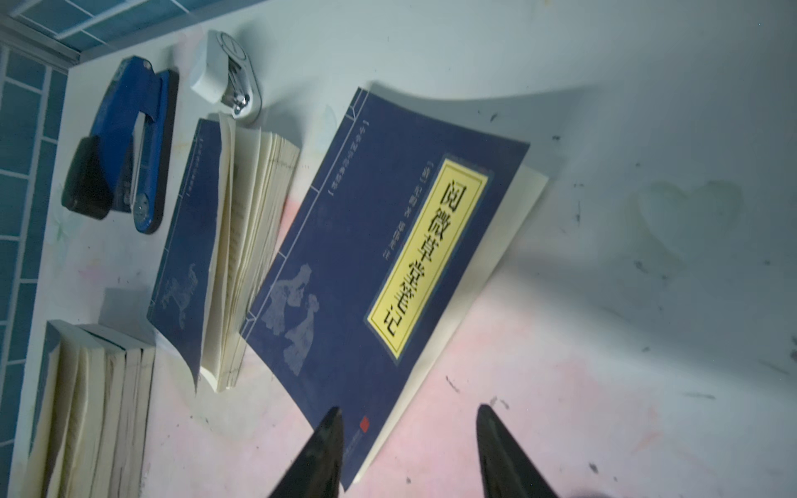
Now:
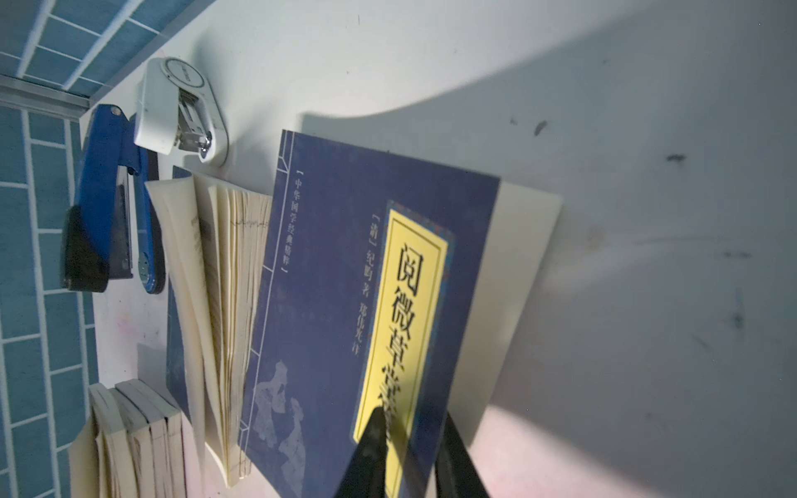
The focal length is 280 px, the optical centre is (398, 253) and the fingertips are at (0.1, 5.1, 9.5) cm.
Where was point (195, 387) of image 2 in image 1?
[211, 283]
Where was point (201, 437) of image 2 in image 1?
[201, 338]
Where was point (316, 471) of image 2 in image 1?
[321, 351]
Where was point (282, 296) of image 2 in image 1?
[322, 213]
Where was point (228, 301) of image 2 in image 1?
[253, 220]
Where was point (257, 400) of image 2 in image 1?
[272, 295]
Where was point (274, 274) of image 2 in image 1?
[320, 195]
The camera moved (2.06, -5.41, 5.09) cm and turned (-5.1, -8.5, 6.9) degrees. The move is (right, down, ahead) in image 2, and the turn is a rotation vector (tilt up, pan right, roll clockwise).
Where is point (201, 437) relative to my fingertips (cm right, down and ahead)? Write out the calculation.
Same point in image 1: (201, 338)
Lens distortion: small
Corrected for the turn = (201, 338) rotated by (5.1, 8.5, -6.9) degrees = (270, 324)
Parallax in y = 324 - 437 = -113 px
Pixels from centre = 324 - 253 = 71 px
Depth = (focal length * move down - pixels from centre * move ahead) / parallax = (280 * (-5.41) - 71 * 5.09) / (-113) = (-1514.8 - 361.39) / (-113) = -1876.19 / (-113) = 16.6 cm
Right of the camera ~ -11.7 cm
Down from the camera ~ 10.2 cm
Offset = (right, down, depth) - fingertips = (-11.7, 10.2, 16.6) - (0.1, 5.1, 9.5) = (-11.8, 5.1, 7.1) cm
Between the fingers? no
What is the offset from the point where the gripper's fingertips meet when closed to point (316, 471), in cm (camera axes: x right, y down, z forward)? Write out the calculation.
Same point in image 1: (321, 351)
Lens distortion: small
Corrected for the turn = (321, 351) rotated by (5.1, 8.5, -6.9) degrees = (376, 327)
Parallax in y = 327 - 471 = -144 px
Pixels from centre = 327 - 253 = 74 px
Depth = (focal length * move down - pixels from centre * move ahead) / parallax = (280 * (-5.41) - 74 * 5.09) / (-144) = (-1514.8 - 376.66) / (-144) = -1891.46 / (-144) = 13.1 cm
Right of the camera ~ -3.8 cm
Down from the camera ~ 9.5 cm
Offset = (right, down, depth) - fingertips = (-3.8, 9.5, 13.1) - (0.1, 5.1, 9.5) = (-3.9, 4.4, 3.6) cm
Between the fingers? no
